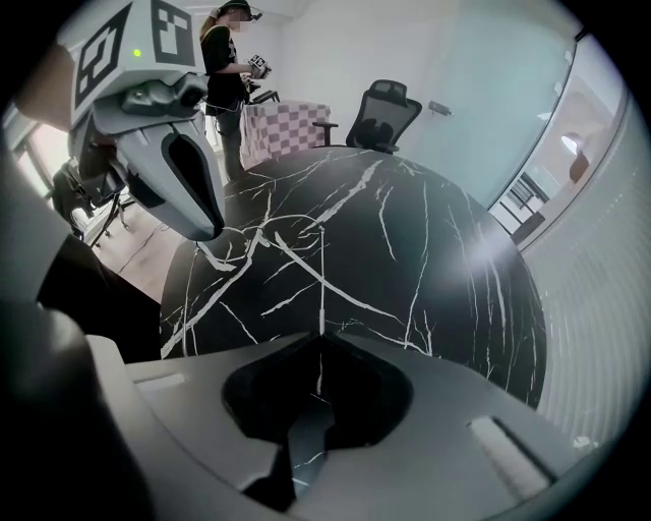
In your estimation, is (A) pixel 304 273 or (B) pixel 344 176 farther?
(B) pixel 344 176

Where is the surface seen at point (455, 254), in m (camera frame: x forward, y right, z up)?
(0.213, 0.221, 0.003)

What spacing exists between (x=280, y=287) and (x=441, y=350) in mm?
193

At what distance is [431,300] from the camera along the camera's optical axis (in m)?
0.163

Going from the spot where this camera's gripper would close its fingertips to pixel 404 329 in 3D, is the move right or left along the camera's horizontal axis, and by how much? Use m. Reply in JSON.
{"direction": "right", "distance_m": 0.091}

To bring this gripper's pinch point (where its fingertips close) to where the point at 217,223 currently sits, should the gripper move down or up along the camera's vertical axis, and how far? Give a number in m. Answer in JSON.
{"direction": "up", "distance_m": 0.082}

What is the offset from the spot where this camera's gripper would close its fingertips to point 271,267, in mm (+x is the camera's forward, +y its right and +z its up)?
(62, -54, 41)

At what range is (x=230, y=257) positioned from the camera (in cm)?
16.8

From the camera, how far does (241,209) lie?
21.8 cm

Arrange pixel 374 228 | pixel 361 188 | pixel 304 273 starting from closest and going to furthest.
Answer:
1. pixel 304 273
2. pixel 374 228
3. pixel 361 188

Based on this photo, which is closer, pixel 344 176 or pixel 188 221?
pixel 188 221

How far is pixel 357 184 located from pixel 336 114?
1863 millimetres

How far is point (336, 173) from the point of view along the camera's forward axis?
0.308 metres

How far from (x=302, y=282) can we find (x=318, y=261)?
33mm

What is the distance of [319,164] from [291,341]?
36.0 cm

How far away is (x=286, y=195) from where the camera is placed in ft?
0.801

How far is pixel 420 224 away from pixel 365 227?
4.45 inches

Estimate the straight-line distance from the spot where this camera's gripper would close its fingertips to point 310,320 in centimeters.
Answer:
3.6

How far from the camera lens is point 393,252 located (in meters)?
0.199

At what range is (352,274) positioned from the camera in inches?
6.85

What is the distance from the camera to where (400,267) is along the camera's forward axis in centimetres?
18.6

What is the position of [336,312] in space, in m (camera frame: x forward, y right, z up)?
(0.147, 0.012, -0.056)

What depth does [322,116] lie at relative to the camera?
39.70 inches

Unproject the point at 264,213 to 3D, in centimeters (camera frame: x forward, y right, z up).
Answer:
(21.6, -8.9, 6.5)

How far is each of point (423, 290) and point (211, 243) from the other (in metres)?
0.283

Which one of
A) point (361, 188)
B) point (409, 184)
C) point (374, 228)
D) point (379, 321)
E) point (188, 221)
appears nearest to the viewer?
point (188, 221)

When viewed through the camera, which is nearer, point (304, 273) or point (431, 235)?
point (304, 273)
